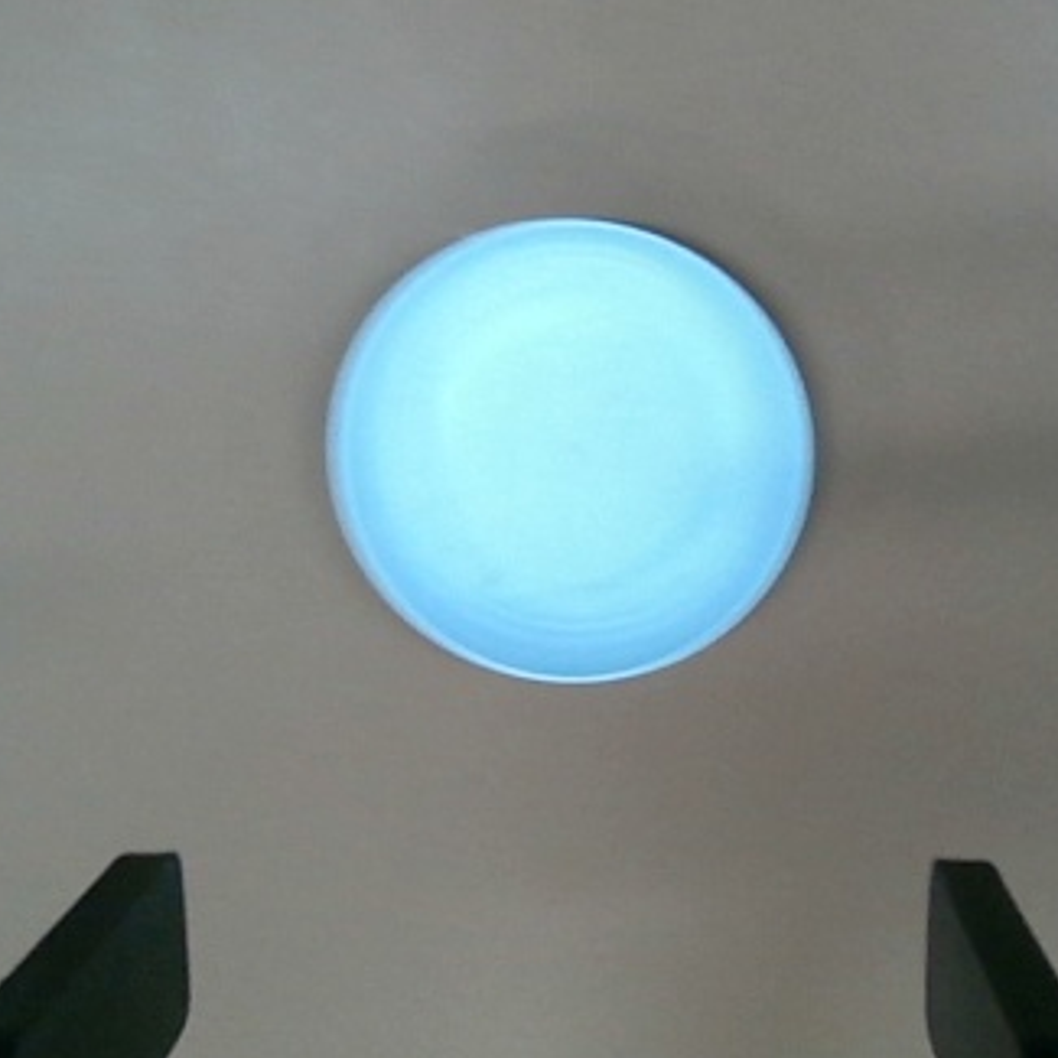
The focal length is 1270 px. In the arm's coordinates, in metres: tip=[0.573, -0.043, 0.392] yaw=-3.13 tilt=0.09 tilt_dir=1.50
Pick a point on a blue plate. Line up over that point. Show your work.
Blue plate: at (571, 424)
Spot straight below the gripper: (617, 445)
Error right in the picture ≈ -0.020 m
Error up in the picture ≈ 0.009 m
Picture right, in the arm's axes = (cos(yaw), sin(yaw)) = (cos(-3.13), sin(-3.13)) = (-1.000, -0.012)
Picture up, in the arm's axes = (-sin(yaw), cos(yaw)) = (0.012, -1.000)
Move = error right × picture right + error up × picture up = -0.020 × (-1.000, -0.012) + 0.009 × (0.012, -1.000) = (0.020, -0.009) m
Target = tip + move = (0.573, -0.043) + (0.020, -0.009) = (0.593, -0.052) m
Distance to move = √(0.020² + (-0.009)²) = 0.022 m
Lined up before moving (within 0.02 m)? 0.022 ≥ 0.02, so no
